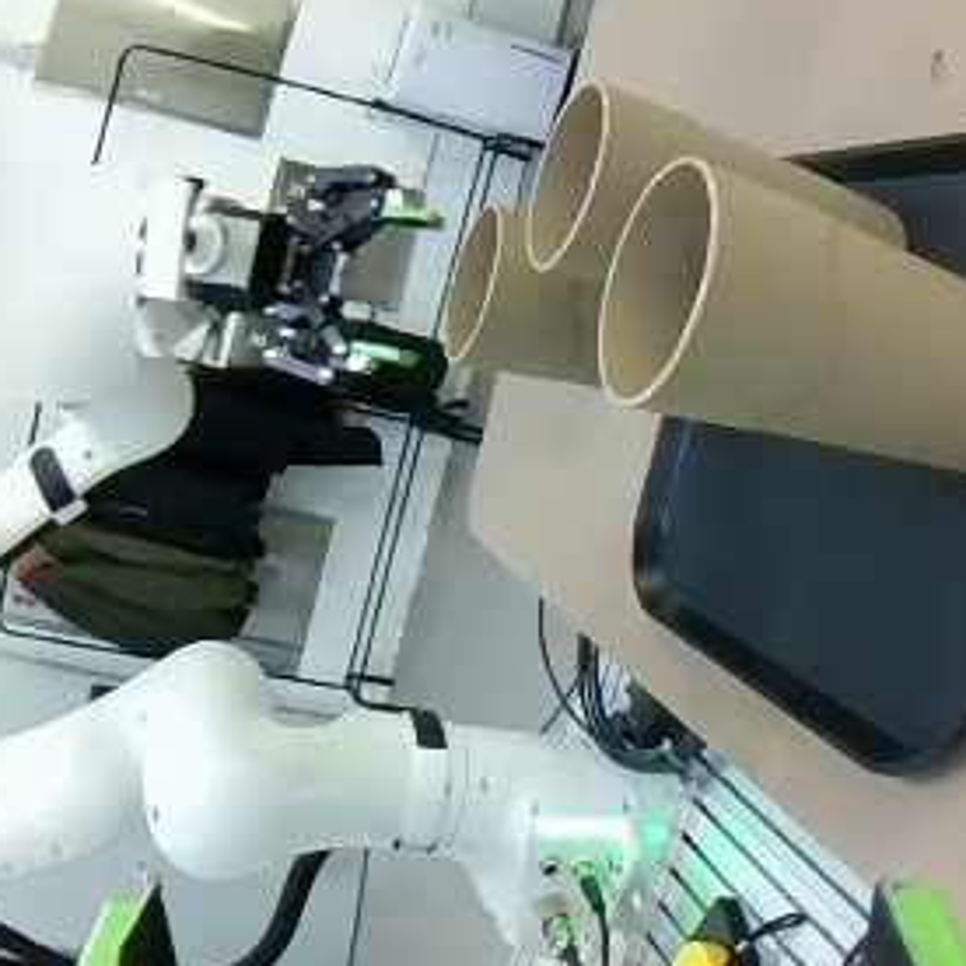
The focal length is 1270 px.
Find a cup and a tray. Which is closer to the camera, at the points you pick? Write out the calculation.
Cup: at (757, 313), depth ≈ 38.2 cm
Tray: at (869, 614), depth ≈ 53.2 cm
Comparison: 38.2 < 53.2
Answer: cup
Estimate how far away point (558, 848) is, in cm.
97.0
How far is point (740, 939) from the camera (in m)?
0.813
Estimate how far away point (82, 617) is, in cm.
389.7
